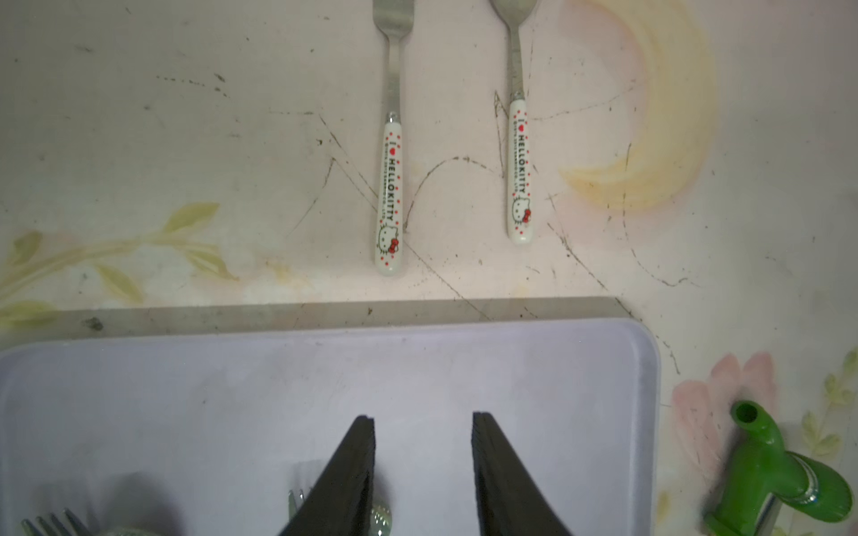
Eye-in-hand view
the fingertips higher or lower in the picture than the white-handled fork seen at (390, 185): lower
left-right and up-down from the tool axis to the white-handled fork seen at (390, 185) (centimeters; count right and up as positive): [-2, 5]
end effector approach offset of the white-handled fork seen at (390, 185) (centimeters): 11
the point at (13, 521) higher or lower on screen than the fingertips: lower
